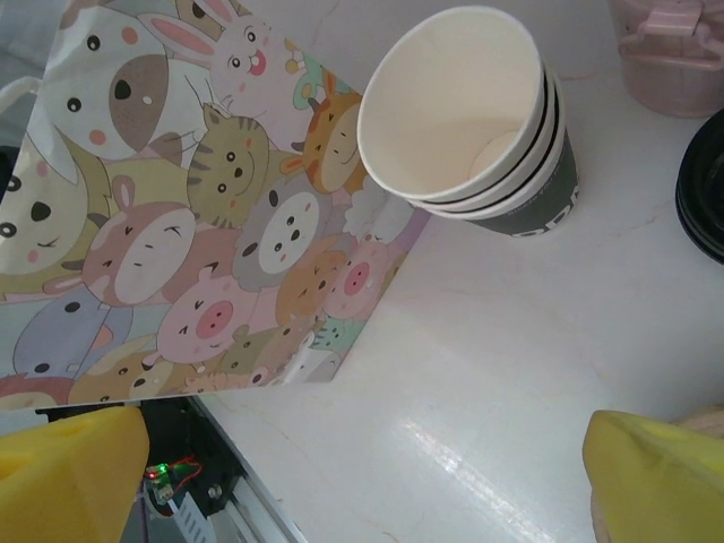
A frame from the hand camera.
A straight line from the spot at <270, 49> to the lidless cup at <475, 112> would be 119 mm long.
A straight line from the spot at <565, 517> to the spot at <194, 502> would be 381 mm long.
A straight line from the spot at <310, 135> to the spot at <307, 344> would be 162 mm long.
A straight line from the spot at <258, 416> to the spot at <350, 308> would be 172 mm long.
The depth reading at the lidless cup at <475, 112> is 250 mm.
